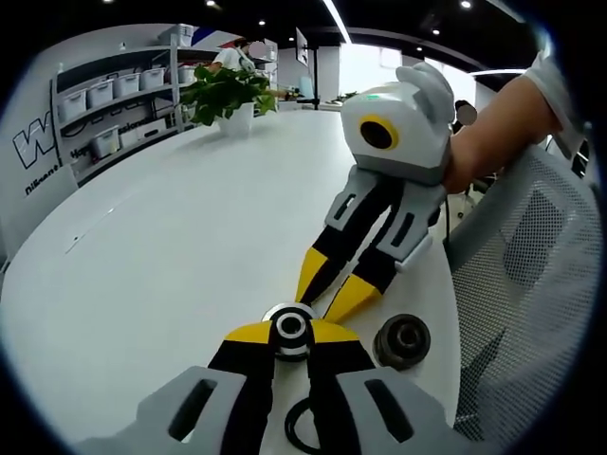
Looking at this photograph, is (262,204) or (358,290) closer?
(358,290)

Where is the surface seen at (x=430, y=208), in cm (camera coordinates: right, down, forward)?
(8.8, -1.6, 11.5)

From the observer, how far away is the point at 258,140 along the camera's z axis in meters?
0.584

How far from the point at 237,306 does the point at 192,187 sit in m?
0.276

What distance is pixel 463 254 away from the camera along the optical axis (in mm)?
193

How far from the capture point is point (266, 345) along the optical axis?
80 mm

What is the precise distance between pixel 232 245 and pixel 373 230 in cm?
16.4

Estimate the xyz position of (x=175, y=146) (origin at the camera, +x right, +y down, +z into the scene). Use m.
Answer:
(-0.513, -0.353, 0.666)

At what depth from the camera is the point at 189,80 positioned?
1.675 meters

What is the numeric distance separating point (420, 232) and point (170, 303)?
211mm

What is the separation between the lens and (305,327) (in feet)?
0.401

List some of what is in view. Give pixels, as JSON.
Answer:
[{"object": "mesh chair", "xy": [531, 285]}]

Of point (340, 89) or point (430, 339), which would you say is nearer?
point (430, 339)

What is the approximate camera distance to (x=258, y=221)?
0.247m

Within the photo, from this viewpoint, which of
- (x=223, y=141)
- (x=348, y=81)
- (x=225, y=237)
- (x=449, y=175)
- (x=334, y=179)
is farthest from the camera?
(x=348, y=81)

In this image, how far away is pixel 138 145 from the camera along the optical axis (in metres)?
1.484

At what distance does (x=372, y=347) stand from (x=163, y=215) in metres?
0.320

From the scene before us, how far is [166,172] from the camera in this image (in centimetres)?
42.0
